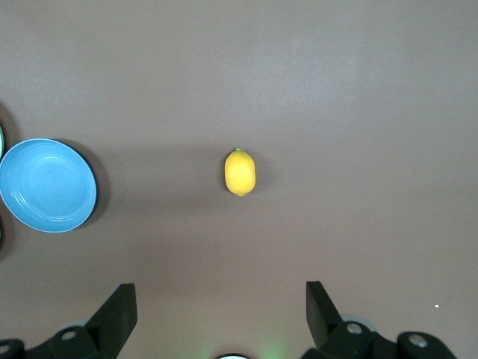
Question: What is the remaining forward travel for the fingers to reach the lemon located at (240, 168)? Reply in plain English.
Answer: The axial distance from the jaws to the lemon located at (240, 168) is 383 mm.

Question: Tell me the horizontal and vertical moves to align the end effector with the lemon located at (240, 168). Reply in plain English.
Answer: The planar move that aligns the end effector with the lemon located at (240, 168) is 13 mm to the right and 38 mm up.

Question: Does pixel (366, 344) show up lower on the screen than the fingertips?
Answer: Yes.

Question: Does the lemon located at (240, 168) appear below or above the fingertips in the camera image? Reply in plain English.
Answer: The lemon located at (240, 168) appears above the fingertips in the camera image.

